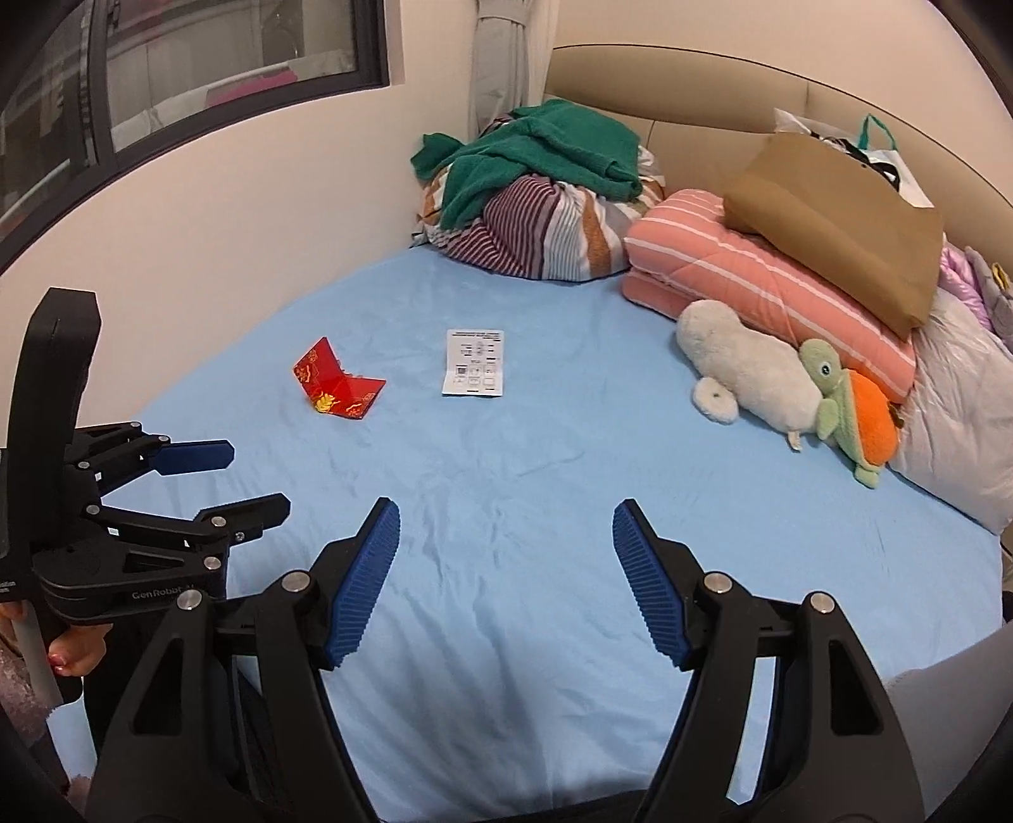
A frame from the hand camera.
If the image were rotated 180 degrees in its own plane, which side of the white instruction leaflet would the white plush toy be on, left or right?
left
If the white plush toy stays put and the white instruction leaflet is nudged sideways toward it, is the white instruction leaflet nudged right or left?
right
